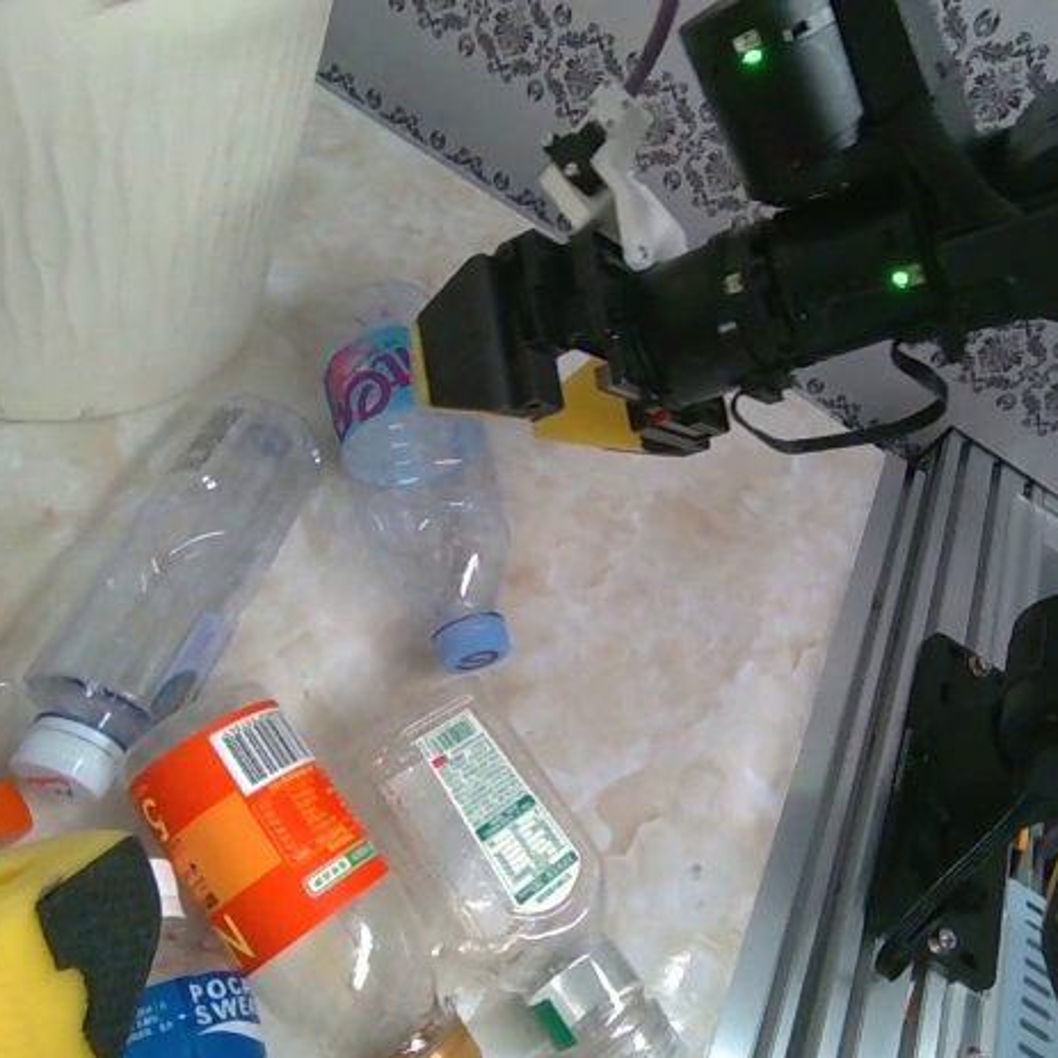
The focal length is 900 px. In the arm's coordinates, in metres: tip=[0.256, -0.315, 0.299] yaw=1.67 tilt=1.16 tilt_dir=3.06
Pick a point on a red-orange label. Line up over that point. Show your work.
Red-orange label: pixel (254, 835)
Where the gripper would land: below the image
Gap right in the image ≈ -0.031 m
Gap up in the image ≈ 0.076 m
Image right, in the arm's axes = (cos(yaw), sin(yaw)) = (cos(1.67), sin(1.67)) = (-0.099, 0.995)
Image up, in the arm's axes = (-sin(yaw), cos(yaw)) = (-0.995, -0.099)
Move = gap right * image right + gap up * image up = -0.031 * (-0.099, 0.995) + 0.076 * (-0.995, -0.099) = (-0.073, -0.038) m
New position = tip + move = (0.256, -0.315) + (-0.073, -0.038) = (0.183, -0.353) m
Distance to move = sqrt((-0.073)^2 + (-0.038)^2) = 0.082 m
Lined up before moving (within 0.02 m)? 0.082 >= 0.02, so no
